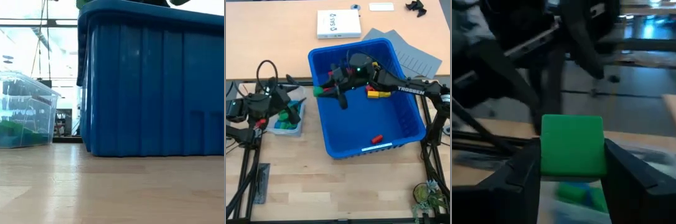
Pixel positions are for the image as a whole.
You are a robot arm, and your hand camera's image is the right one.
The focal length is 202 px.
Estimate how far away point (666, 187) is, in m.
0.06
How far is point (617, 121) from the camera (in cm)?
211.6
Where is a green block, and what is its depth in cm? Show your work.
Pixel: (573, 146)
Opposite edges: (573, 177), (574, 115)
Apparent size = sqrt((574 - 573)^2 + (177 - 115)^2) = 62 px
Physical size: about 2.8 cm
Depth = focal length * physical size / apparent size = 202 * 2.8 / 62 = 9.1 cm
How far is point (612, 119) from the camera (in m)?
2.14
